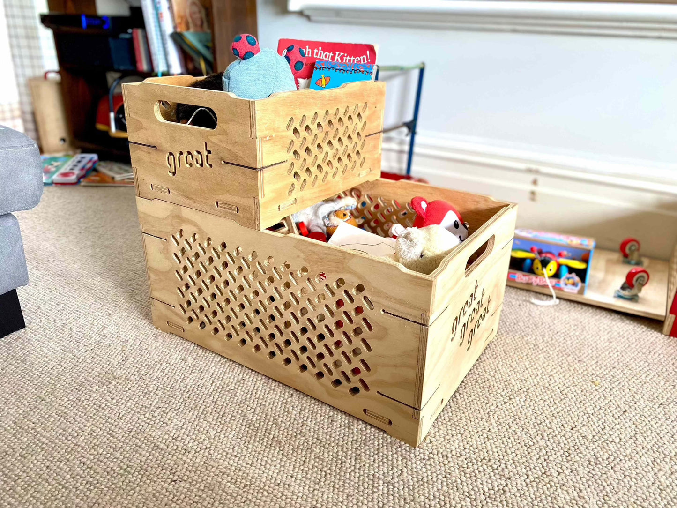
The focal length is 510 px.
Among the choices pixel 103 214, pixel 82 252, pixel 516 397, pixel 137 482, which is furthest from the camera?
pixel 103 214

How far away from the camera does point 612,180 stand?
1.46 metres

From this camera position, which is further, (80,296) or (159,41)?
(159,41)

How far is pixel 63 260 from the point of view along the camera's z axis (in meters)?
1.41

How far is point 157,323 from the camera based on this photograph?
1.12 m

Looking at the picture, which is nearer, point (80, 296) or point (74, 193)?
point (80, 296)

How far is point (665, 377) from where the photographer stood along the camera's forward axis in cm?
102

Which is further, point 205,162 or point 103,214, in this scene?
point 103,214

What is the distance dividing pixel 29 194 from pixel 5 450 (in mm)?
469

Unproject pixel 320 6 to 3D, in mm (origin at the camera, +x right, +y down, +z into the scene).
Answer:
(-61, -820, 1700)

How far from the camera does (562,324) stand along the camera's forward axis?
1.20 m

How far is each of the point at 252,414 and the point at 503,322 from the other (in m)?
0.63

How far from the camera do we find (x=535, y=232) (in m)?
1.40

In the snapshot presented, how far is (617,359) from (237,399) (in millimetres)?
782

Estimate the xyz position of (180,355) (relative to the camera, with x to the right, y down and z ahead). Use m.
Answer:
(-0.32, 0.21, 1.04)

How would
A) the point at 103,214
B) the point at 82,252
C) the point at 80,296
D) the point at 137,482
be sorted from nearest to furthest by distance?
the point at 137,482, the point at 80,296, the point at 82,252, the point at 103,214

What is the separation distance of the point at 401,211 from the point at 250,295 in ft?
1.29

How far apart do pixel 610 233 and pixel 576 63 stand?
501 mm

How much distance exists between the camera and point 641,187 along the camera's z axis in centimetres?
144

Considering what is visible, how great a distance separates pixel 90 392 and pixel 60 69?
175 centimetres

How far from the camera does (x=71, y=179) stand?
6.53 feet

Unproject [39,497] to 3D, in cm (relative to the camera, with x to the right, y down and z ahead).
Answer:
(-42, 34, 72)

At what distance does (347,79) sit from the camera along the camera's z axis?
1.06m
